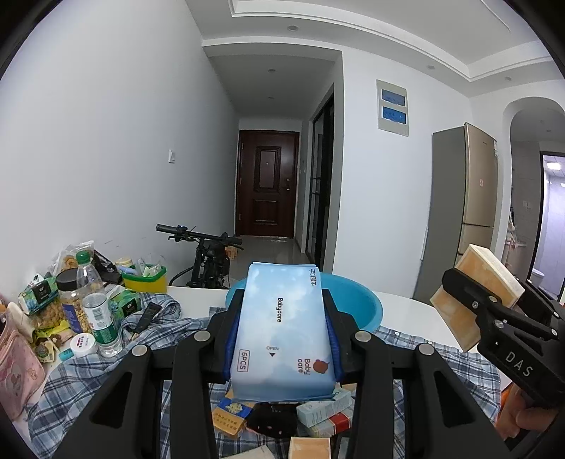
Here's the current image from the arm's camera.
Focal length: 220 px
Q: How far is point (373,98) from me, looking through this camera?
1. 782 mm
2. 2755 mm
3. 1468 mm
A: 3.
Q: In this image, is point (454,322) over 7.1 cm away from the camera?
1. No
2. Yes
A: 2.
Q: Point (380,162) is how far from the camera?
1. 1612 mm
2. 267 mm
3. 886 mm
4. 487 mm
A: 1.
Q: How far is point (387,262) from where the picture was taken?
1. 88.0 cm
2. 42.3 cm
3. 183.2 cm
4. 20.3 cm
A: 3.
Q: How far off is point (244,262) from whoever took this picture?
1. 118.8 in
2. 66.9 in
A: 1.
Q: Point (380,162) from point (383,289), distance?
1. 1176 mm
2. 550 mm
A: 1.
